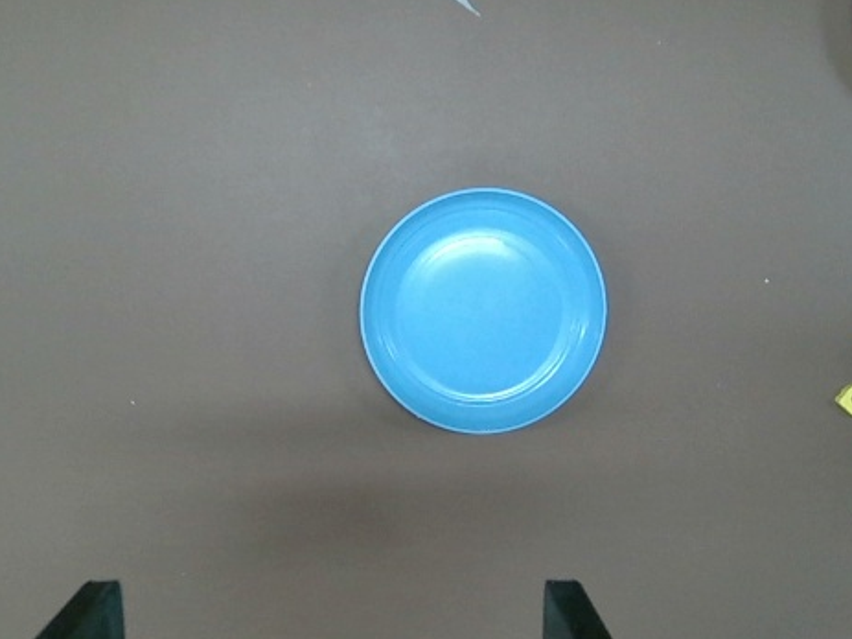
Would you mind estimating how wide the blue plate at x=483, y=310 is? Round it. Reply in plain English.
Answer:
Somewhere near 20 centimetres.
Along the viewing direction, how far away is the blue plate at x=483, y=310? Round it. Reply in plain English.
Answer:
59 centimetres.
